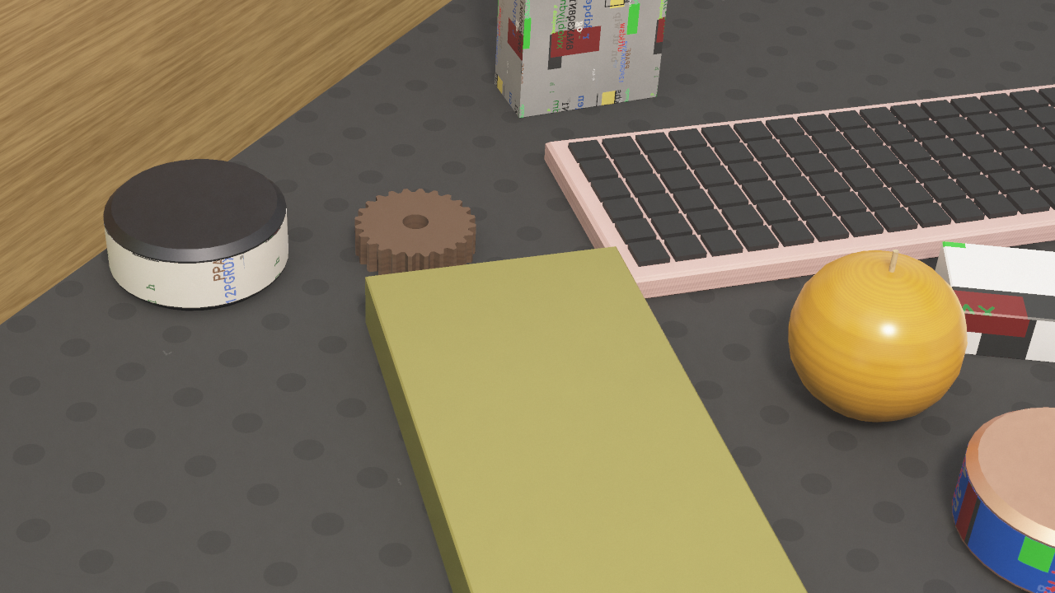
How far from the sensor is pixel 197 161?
792mm

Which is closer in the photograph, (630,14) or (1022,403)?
(1022,403)

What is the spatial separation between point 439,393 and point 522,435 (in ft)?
0.138

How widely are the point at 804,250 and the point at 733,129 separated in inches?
4.54

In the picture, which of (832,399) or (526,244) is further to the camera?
(526,244)

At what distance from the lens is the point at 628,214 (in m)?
0.805

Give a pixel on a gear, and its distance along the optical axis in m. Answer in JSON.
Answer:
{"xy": [414, 232], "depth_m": 0.784}

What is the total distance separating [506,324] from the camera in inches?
28.00

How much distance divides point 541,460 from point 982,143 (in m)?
0.369

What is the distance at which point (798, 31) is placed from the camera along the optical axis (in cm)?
101.0

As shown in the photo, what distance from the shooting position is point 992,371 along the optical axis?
29.40 inches

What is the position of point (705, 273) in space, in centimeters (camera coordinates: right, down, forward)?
(8.5, -1.1, 77.7)

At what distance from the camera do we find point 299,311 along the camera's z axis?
75.7 centimetres

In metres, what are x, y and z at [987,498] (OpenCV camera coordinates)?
(0.179, 0.079, 0.631)

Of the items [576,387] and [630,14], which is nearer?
[576,387]

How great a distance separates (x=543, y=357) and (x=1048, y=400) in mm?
233

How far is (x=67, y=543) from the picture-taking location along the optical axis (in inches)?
24.85

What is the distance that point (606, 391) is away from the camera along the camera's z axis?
678 mm
